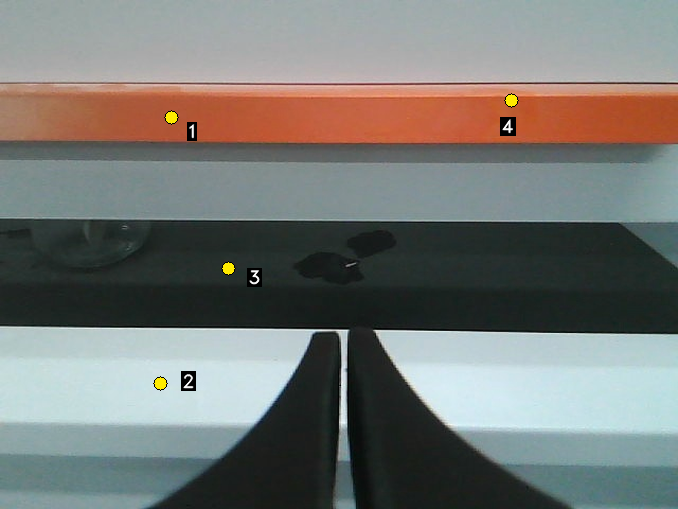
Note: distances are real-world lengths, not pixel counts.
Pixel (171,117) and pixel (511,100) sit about 0.136 m from each other.
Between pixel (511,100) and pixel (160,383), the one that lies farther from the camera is pixel (160,383).
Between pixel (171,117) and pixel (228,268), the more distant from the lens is pixel (228,268).
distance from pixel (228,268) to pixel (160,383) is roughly 0.155 m
